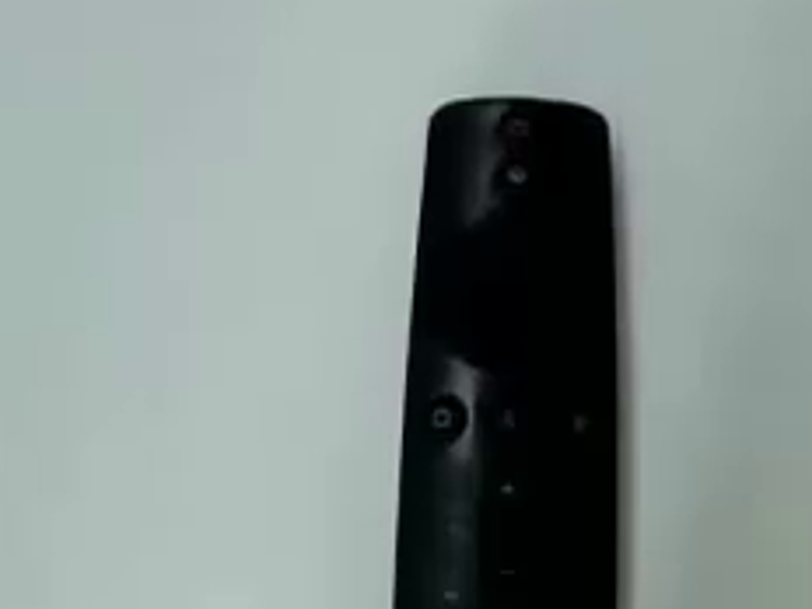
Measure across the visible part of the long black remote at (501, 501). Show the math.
Physical size ≈ 3.4 cm
Edges: (399, 497), (612, 506)
Apparent size = √((612 − 399)² + (506 − 497)²) = 213 px
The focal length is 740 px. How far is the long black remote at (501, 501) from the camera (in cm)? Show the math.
Depth = focal length × physical size / apparent size = 740 × 3.4 / 213 = 11.8 cm
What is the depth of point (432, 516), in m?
0.115
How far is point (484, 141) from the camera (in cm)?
13.1
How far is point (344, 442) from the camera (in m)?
0.137
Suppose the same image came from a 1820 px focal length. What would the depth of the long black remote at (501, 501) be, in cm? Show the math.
Depth = focal length × physical size / apparent size = 1820 × 3.4 / 213 = 29.1 cm
